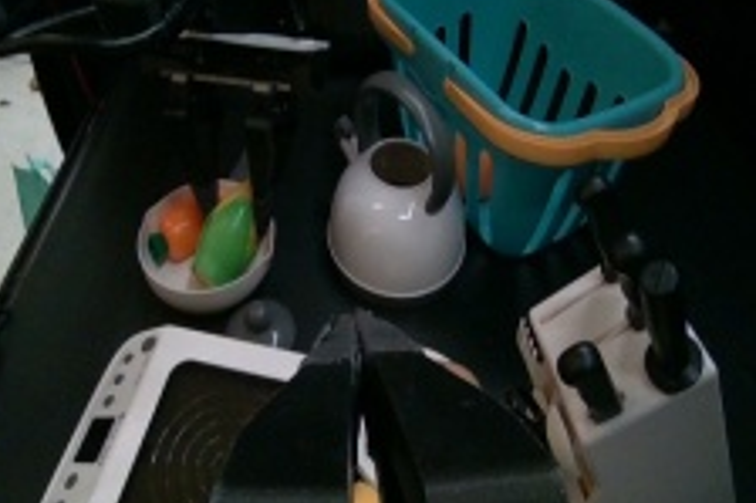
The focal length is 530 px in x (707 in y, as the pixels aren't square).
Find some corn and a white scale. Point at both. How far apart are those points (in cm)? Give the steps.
Corn: pixel (231, 244), depth ≈ 41.7 cm
White scale: pixel (190, 454), depth ≈ 32.5 cm
Difference in the image plane ≈ 10.0 cm
Depth difference = 41.7 - 32.5 = 9.2 cm
Distance = √(difference in the image plane² + depth difference²) = √(10.0² + 9.2²) = 13.6 cm
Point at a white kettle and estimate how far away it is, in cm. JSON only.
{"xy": [399, 210], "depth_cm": 40.9}
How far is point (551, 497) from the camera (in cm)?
7.3
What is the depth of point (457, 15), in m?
0.538
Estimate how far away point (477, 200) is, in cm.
43.9
